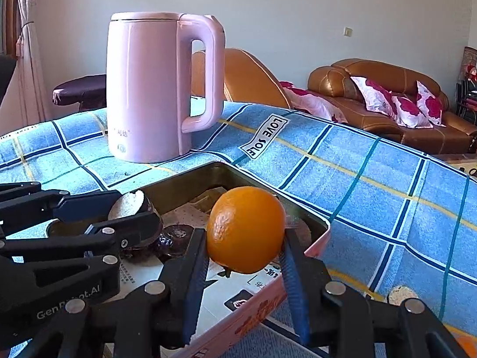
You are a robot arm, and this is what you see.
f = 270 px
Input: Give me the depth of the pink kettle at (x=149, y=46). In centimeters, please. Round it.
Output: 32 cm.
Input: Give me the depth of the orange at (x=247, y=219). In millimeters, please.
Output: 105 mm.
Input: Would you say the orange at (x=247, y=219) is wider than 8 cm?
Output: Nope.
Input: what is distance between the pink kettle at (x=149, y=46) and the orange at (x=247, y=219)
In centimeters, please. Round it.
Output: 30 cm.
